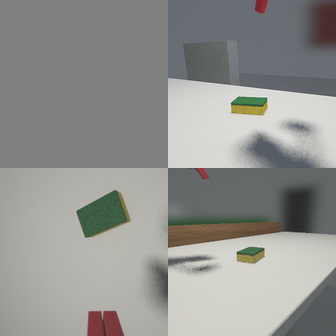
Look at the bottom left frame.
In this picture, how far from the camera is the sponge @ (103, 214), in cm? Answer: About 34.5 cm
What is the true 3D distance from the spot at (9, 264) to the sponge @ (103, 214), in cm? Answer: About 38.8 cm
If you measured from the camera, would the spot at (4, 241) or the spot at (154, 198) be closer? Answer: The spot at (154, 198)
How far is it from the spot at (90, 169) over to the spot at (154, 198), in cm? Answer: About 15.8 cm
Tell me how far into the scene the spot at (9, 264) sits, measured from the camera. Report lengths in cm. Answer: About 57.2 cm
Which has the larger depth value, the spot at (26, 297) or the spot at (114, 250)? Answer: The spot at (26, 297)
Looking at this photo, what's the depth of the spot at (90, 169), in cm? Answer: About 38.2 cm
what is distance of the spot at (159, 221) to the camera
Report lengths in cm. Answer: About 32.5 cm
